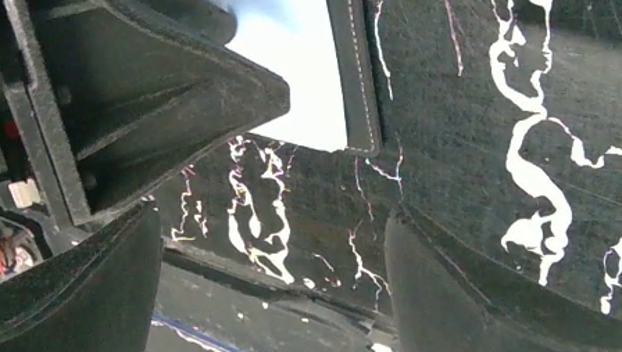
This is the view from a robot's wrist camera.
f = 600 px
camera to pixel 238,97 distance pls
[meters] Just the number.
0.191

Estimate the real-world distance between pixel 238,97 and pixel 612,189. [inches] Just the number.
5.2

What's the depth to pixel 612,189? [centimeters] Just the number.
21.3

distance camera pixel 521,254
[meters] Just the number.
0.250

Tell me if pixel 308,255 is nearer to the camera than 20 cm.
No

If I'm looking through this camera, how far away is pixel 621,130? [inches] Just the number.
7.8

